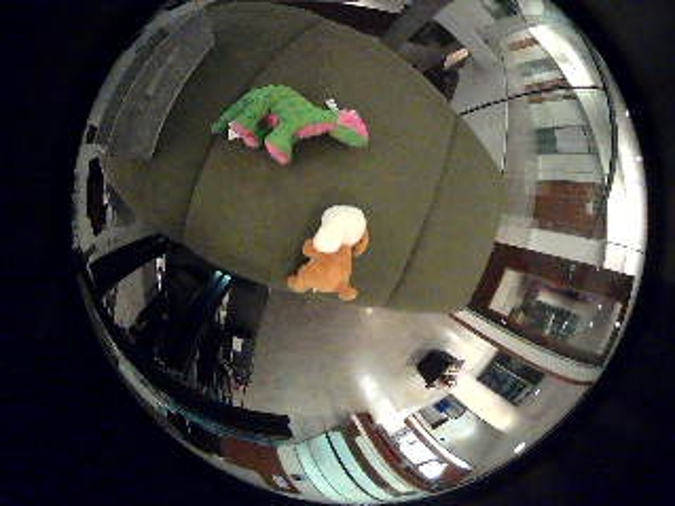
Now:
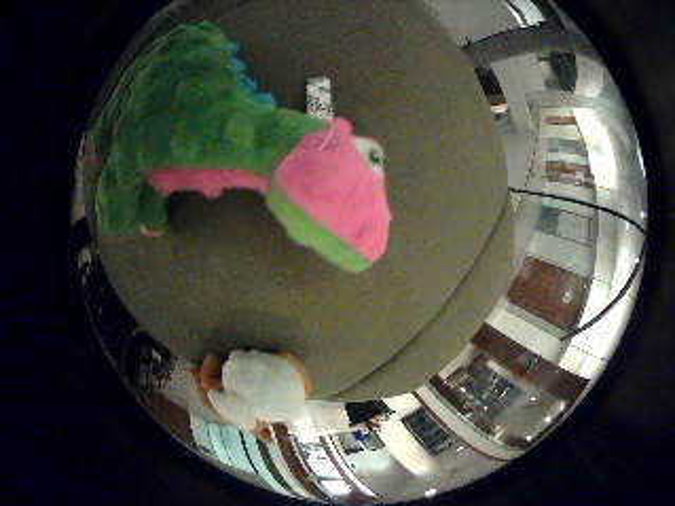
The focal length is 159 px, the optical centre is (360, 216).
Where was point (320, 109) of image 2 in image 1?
[334, 108]
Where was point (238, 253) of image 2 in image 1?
[320, 165]
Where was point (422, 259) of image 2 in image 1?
[399, 158]
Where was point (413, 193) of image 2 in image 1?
[379, 128]
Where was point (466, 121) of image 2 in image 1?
[396, 87]
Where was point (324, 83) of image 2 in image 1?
[331, 100]
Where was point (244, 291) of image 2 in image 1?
[324, 183]
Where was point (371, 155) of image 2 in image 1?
[354, 113]
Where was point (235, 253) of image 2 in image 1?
[319, 165]
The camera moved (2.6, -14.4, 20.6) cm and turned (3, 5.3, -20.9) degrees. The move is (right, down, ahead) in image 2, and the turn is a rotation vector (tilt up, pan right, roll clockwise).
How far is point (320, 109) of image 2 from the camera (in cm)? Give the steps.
Match in image 1: (334, 108)
Lens distortion: too large to triangulate
Depth ≈ 9.1 cm
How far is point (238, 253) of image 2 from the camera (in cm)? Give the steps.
Match in image 1: (320, 165)
Lens distortion: too large to triangulate
Depth ≈ 10.4 cm
